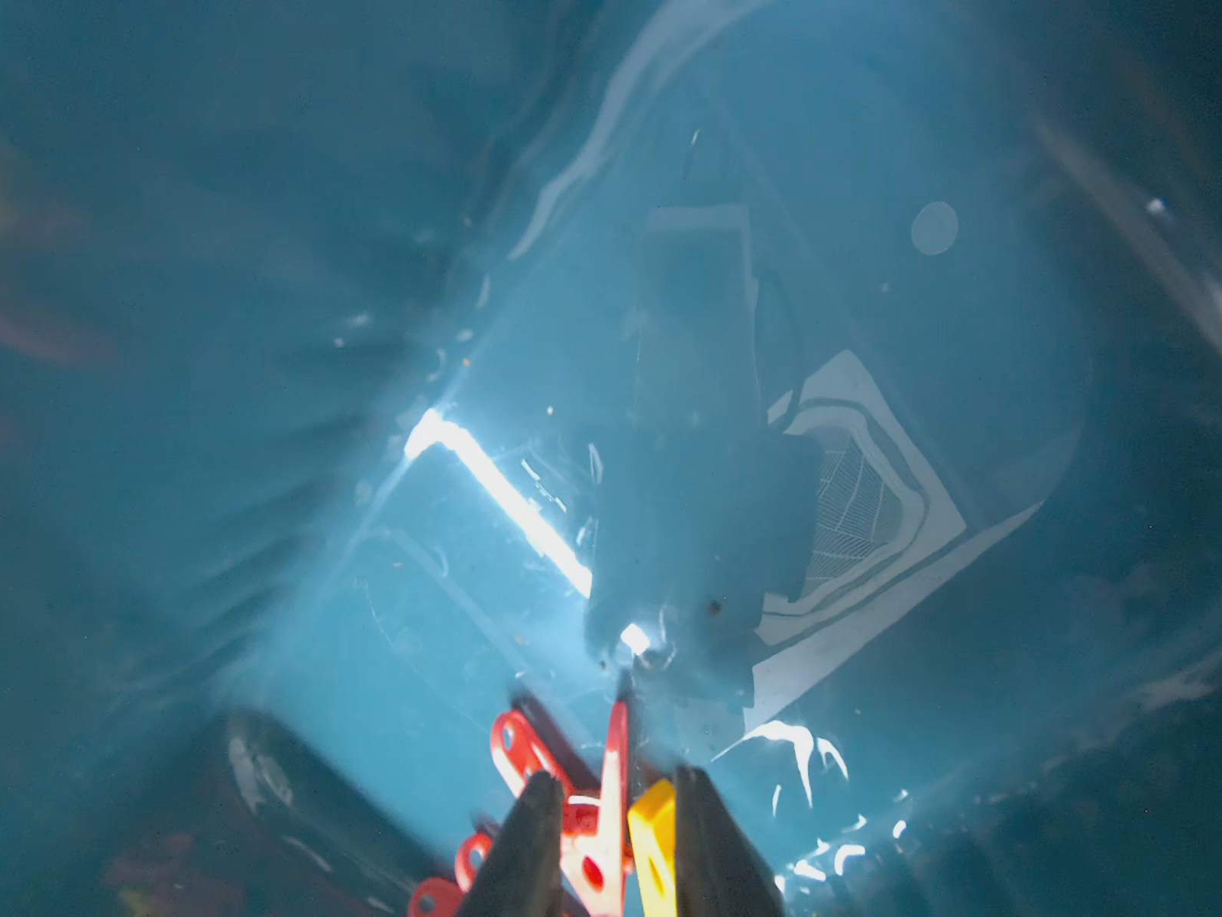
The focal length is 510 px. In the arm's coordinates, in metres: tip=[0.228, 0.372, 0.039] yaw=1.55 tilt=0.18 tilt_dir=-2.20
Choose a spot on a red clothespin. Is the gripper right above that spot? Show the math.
Red clothespin: at (599, 826)
Spot straight below the gripper: (637, 690)
Gap right in the image ≈ -0.006 m
Gap up in the image ≈ -0.022 m
Image right, in the arm's axes = (cos(yaw), sin(yaw)) = (cos(1.55), sin(1.55)) = (0.021, 1.000)
Image up, in the arm's axes = (-sin(yaw), cos(yaw)) = (-1.000, 0.021)
Move = gap right · image right + gap up · image up = -0.006 · (0.021, 1.000) + (-0.022) · (-1.000, 0.021) = (0.022, -0.006) m
Target = tip + move = (0.228, 0.372) + (0.022, -0.006) = (0.250, 0.366) m
Length of the move = √(0.022² + (-0.006)²) = 0.023 m
Lined up (within 0.02 m)? 0.023 ≥ 0.02, so no
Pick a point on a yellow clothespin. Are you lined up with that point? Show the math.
Yellow clothespin: at (651, 826)
Spot straight below the gripper: (637, 690)
Gap right in the image ≈ 0.005 m
Gap up in the image ≈ -0.018 m
Image right, in the arm's axes = (cos(yaw), sin(yaw)) = (cos(1.55), sin(1.55)) = (0.021, 1.000)
Image up, in the arm's axes = (-sin(yaw), cos(yaw)) = (-1.000, 0.021)
Move = gap right · image right + gap up · image up = 0.005 · (0.021, 1.000) + (-0.018) · (-1.000, 0.021) = (0.018, 0.005) m
Target = tip + move = (0.228, 0.372) + (0.018, 0.005) = (0.246, 0.377) m
Length of the move = √(0.018² + 0.005²) = 0.019 m
Lined up (within 0.02 m)? 0.019 < 0.02, so yes
